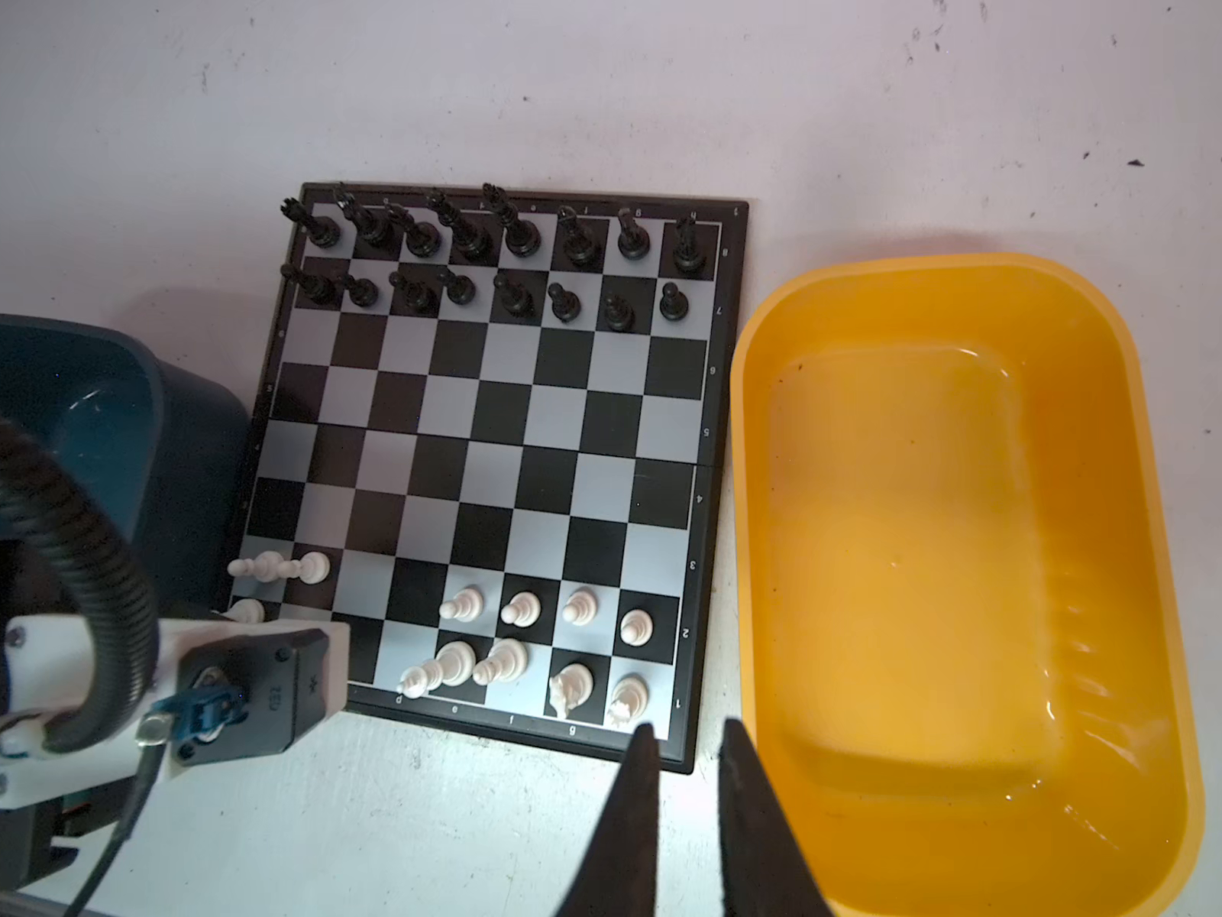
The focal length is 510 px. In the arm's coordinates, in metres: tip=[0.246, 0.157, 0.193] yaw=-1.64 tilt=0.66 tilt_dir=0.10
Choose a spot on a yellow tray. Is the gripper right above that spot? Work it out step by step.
Yellow tray: at (1151, 476)
Spot straight below the gripper: (720, 622)
Offset right in the picture: about 0.171 m
Offset up in the picture: about 0.061 m
Picture right, in the arm's axes = (cos(yaw), sin(yaw)) = (cos(-1.64), sin(-1.64)) = (-0.069, -0.998)
Picture up, in the arm's axes = (-sin(yaw), cos(yaw)) = (0.998, -0.069)
Move = offset right * picture right + offset up * picture up = 0.171 * (-0.069, -0.998) + 0.061 * (0.998, -0.069) = (0.049, -0.175) m
New position = tip + move = (0.246, 0.157) + (0.049, -0.175) = (0.295, -0.018) m
Distance to move = sqrt(0.049^2 + (-0.175)^2) = 0.182 m
Lined up (within 0.02 m)? 0.182 >= 0.02, so no
